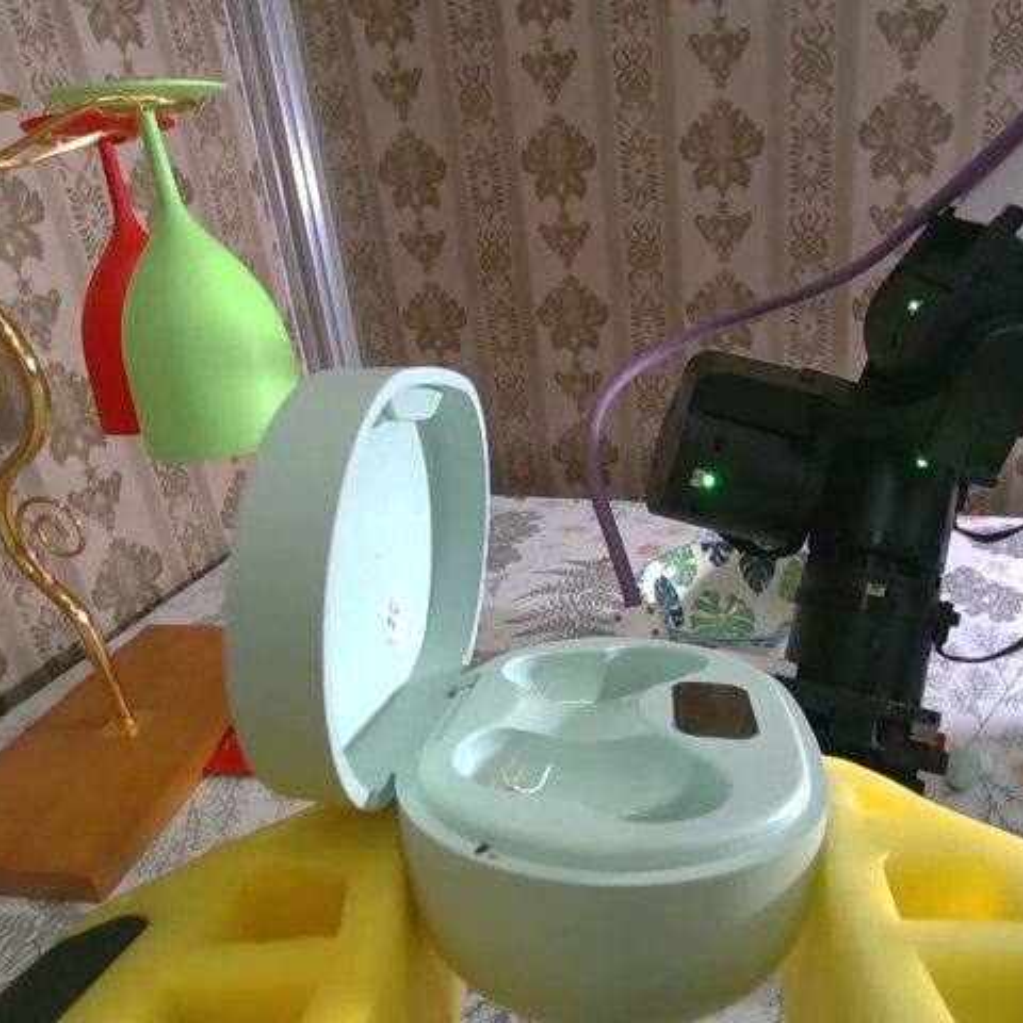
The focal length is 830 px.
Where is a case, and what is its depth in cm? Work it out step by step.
Pixel: (612, 800)
Endpoints: (251, 472), (768, 974)
Span in pixels = sqrt((768 - 251)**2 + (974 - 472)**2) = 721 px
True span ~ 6.5 cm
Depth = focal length * true span / span in pixels = 830 * 6.5 / 721 = 7.5 cm
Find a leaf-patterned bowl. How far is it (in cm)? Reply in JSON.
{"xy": [717, 595], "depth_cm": 54.5}
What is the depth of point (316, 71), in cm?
74.1
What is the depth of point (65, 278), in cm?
57.7
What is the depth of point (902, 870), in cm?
7.6
